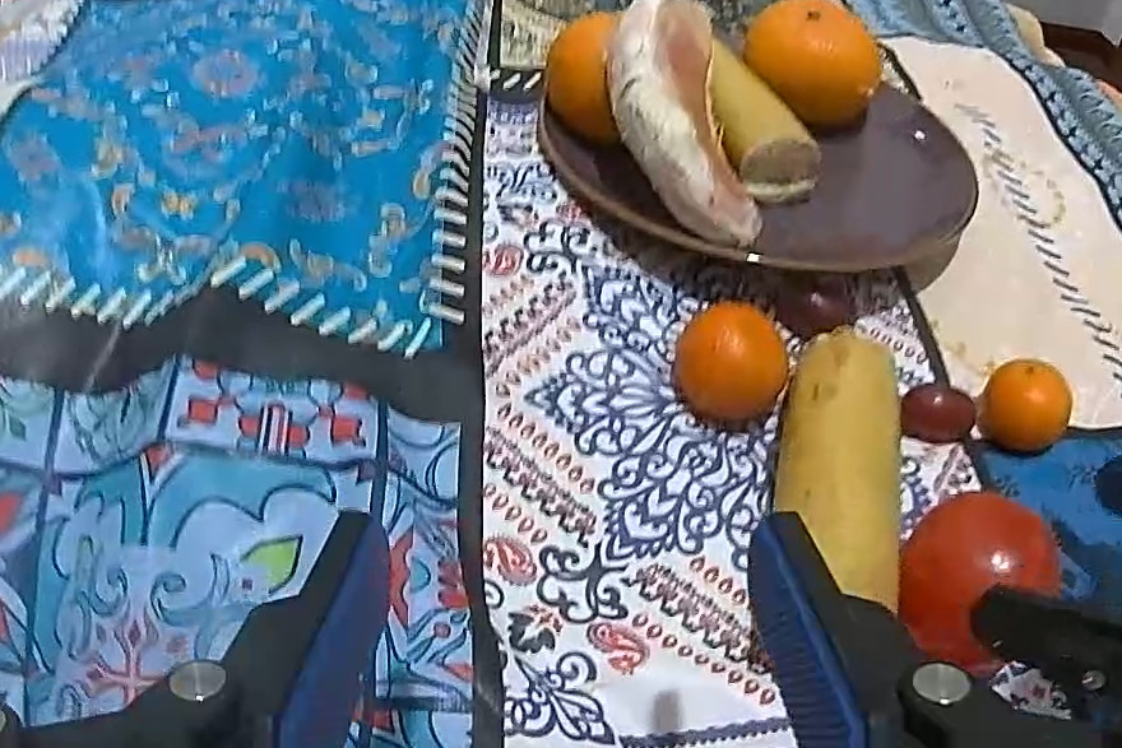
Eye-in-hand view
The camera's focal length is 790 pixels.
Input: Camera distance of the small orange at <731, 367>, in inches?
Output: 9.3
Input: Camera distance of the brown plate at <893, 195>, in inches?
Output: 12.7
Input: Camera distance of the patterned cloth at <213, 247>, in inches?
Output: 9.8
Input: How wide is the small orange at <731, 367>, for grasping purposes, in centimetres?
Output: 3.6
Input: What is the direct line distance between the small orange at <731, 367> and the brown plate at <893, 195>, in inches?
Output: 5.7
